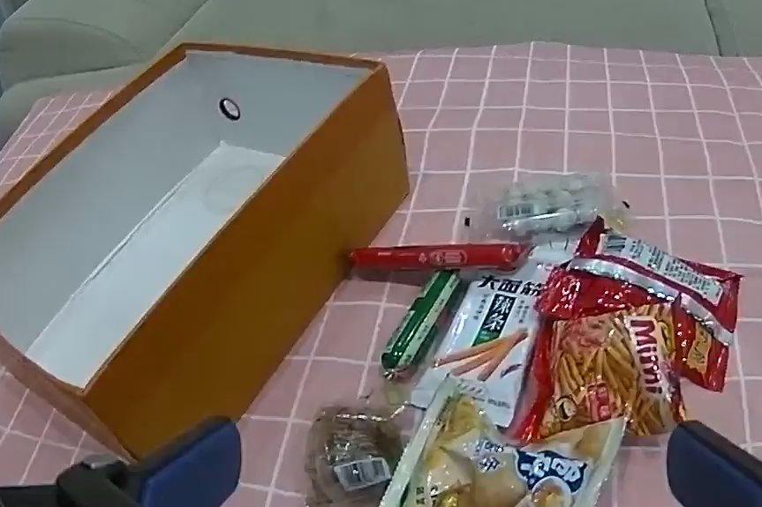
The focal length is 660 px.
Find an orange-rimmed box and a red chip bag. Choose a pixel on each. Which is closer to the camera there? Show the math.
Orange-rimmed box: pixel (149, 272), depth ≈ 48.1 cm
Red chip bag: pixel (615, 272), depth ≈ 39.0 cm
Compare the depths: 39.0 < 48.1
Answer: red chip bag
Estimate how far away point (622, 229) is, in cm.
45.0
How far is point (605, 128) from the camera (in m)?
0.539
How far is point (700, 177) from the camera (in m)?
0.488
